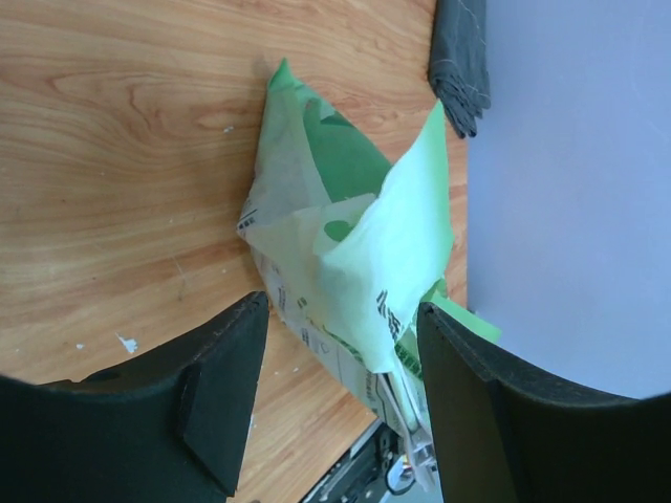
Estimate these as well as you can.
Looking through the camera, the light green printed bag at (356,242) is about 16.3 cm away.
Seen from the camera, the spot at (237,218) lies at a depth of 30.7 cm.
For the spot at (181,139) versus the spot at (521,439), the deeper object is the spot at (181,139).
The camera sees the spot at (26,45) at a depth of 19.3 cm.
The z-distance from the camera to the spot at (597,20) is 61.5 cm.
The camera's distance to the spot at (537,377) comes out to 8.0 cm.
From the light green printed bag at (356,242) to the spot at (181,139) it is 16.5 cm.
The actual distance between the spot at (237,218) and the spot at (537,377) is close to 26.1 cm.
